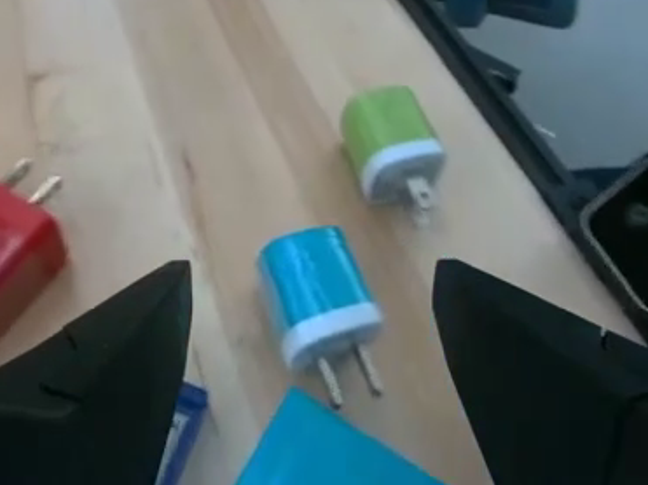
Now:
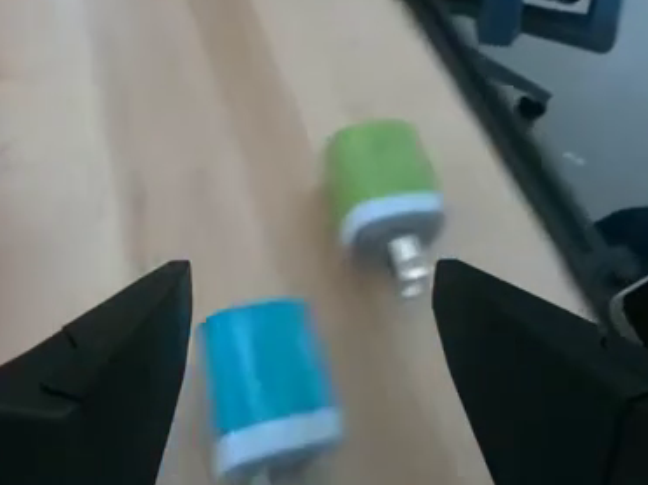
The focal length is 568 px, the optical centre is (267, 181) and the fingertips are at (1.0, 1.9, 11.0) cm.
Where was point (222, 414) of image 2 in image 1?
[289, 311]
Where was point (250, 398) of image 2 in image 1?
[307, 298]
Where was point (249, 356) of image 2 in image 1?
[300, 269]
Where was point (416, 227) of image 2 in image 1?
[422, 168]
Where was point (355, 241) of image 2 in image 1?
[373, 182]
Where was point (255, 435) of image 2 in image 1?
[316, 323]
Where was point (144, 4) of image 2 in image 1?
[168, 3]
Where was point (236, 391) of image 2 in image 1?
[296, 294]
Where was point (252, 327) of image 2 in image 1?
[302, 247]
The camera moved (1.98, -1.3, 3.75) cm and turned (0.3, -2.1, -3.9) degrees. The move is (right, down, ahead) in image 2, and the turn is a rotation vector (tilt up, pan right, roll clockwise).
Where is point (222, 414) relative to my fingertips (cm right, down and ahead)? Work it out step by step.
Same point in image 1: (289, 311)
Lens distortion: small
Corrected for the turn = (289, 311) rotated by (-0.3, 2.1, 3.9) degrees = (301, 316)
Parallax in y = 316 - 414 = -98 px
Pixels from centre = 316 - 181 = 135 px
Depth = (focal length × move down - pixels from centre × move ahead) / parallax = (568 × (-1.3) - 135 × 3.75) / (-98) = (-738.4 - 506.25) / (-98) = -1244.65 / (-98) = 12.7 cm
Right of the camera = (x - centre x) × depth / focal length = (222 - 267) × 12.7 / 568 = -1.0 cm
Down from the camera = (y - centre y) × depth / focal length = (414 - 181) × 12.7 / 568 = 5.2 cm
From the fingertips = (right, down, depth) - fingertips = (-1.0, 5.2, 12.7) - (1.0, 1.9, 11.0) = (-2.0, 3.3, 1.7) cm
Between the fingers? no
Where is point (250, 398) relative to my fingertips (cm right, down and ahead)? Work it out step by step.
Same point in image 1: (307, 298)
Lens distortion: small
Corrected for the turn = (307, 298) rotated by (-0.3, 2.1, 3.9) degrees = (320, 305)
Parallax in y = 305 - 398 = -93 px
Pixels from centre = 305 - 181 = 124 px
Depth = (focal length × move down - pixels from centre × move ahead) / parallax = (568 × (-1.3) - 124 × 3.75) / (-93) = (-738.4 - 465) / (-93) = -1203.4 / (-93) = 12.9 cm
Right of the camera = (x - centre x) × depth / focal length = (250 - 267) × 12.9 / 568 = -0.4 cm
Down from the camera = (y - centre y) × depth / focal length = (398 - 181) × 12.9 / 568 = 4.9 cm
From the fingertips = (right, down, depth) - fingertips = (-0.4, 4.9, 12.9) - (1.0, 1.9, 11.0) = (-1.4, 3.0, 1.9) cm
Between the fingers? no
